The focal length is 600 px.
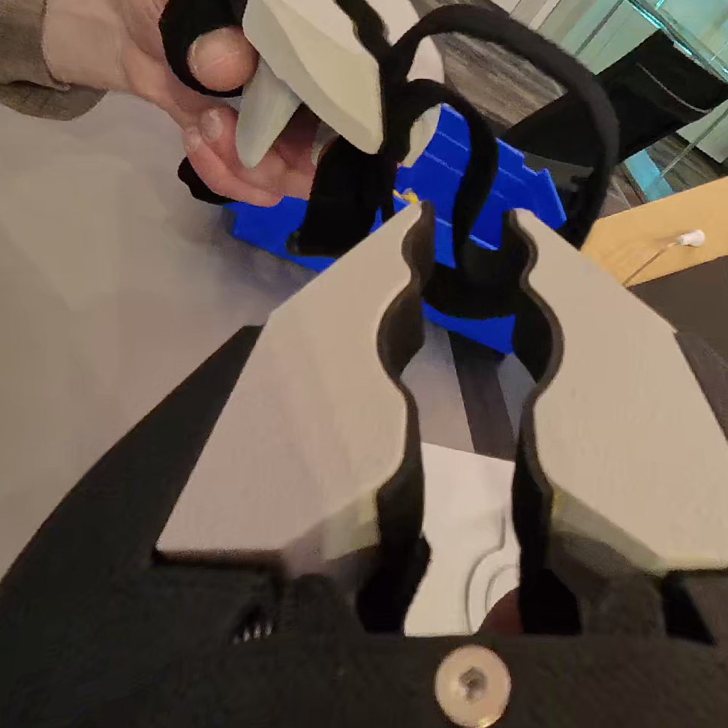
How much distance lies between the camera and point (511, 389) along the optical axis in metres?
0.525

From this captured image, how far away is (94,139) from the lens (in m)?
0.451

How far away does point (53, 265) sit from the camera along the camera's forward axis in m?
0.376

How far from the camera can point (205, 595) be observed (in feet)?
0.222

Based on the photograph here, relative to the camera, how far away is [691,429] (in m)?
0.074

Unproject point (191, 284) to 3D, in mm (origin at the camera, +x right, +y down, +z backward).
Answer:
(-108, -57, -417)

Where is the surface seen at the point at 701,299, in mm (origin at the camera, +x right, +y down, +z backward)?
(181, -35, -295)

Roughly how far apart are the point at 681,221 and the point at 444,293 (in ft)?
0.811

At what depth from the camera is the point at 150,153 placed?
1.543 feet

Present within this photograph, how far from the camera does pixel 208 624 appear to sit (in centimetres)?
6.5

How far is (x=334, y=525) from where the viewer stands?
2.80 inches

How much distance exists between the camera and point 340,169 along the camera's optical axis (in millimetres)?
171

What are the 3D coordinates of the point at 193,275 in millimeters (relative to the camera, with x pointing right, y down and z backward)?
(-108, -64, -422)
